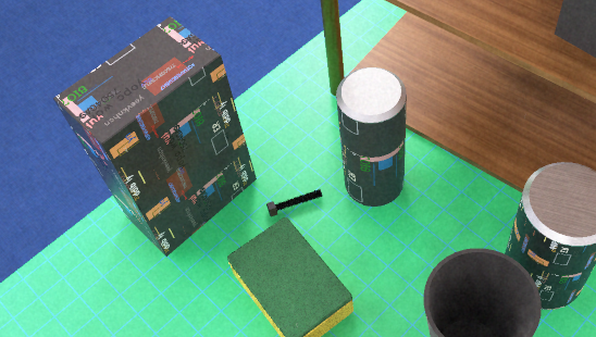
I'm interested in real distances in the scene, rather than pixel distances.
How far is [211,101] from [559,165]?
258mm

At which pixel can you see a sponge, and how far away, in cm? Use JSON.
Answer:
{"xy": [290, 285], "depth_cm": 57.9}

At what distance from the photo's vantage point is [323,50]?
747 mm

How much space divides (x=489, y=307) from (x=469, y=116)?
0.199 m

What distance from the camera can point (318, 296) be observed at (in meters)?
0.571

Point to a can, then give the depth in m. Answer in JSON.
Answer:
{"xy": [372, 135], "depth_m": 0.547}

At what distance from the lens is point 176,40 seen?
0.538 metres

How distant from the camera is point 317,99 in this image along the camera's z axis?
714mm

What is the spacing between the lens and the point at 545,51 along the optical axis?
513 mm

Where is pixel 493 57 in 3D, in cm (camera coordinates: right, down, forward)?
(19.4, -11.1, 71.2)

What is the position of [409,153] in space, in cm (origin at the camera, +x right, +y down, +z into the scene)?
(10.3, -1.4, 66.9)

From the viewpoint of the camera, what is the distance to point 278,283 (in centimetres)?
58.1

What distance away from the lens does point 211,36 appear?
64.47 inches

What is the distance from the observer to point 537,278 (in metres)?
0.534
